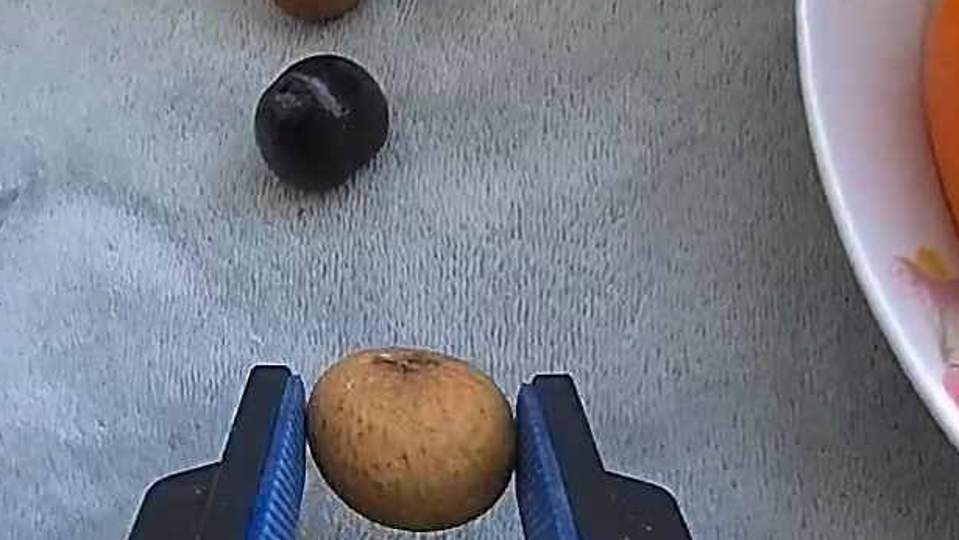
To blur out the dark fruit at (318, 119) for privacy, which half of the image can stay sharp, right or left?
Right
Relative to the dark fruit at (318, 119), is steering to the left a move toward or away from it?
Toward
